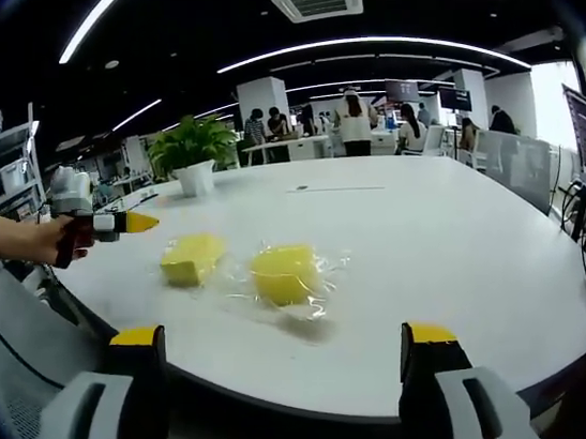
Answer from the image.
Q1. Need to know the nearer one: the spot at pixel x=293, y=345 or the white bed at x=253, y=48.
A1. not in the image

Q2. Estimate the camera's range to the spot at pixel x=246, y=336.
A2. about 21.0 centimeters

